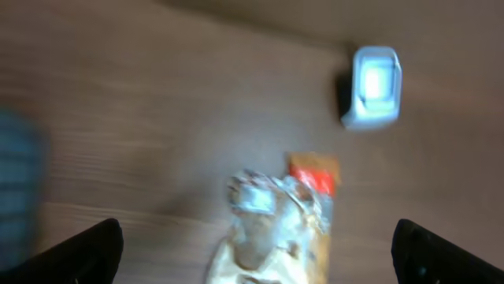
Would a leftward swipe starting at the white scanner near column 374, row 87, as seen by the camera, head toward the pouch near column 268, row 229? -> Yes
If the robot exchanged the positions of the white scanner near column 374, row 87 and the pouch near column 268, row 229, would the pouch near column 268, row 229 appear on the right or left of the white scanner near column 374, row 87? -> Right
